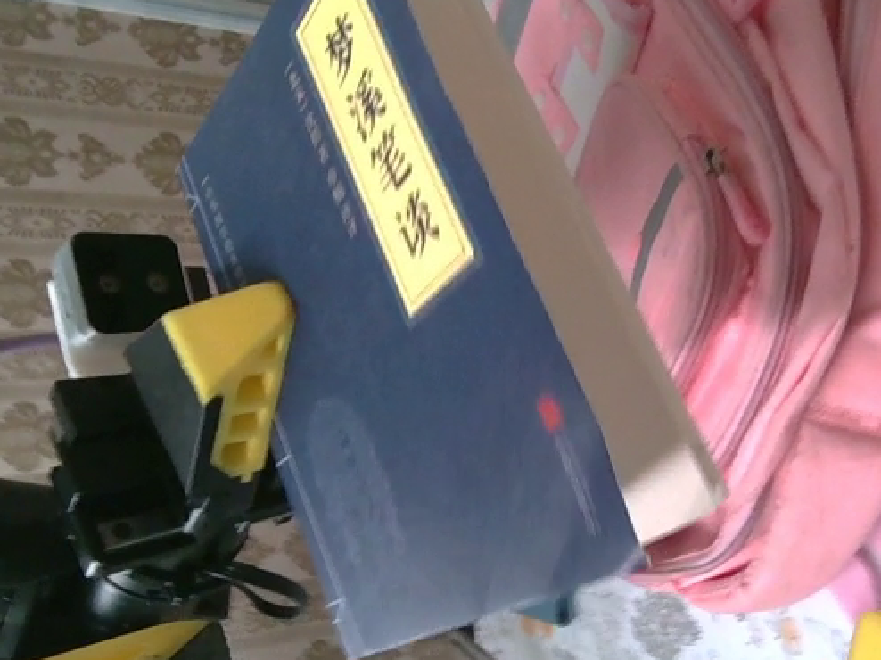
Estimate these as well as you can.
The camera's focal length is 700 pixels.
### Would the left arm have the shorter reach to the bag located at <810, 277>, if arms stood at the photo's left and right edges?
no

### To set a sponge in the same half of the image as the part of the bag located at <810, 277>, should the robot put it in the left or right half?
right

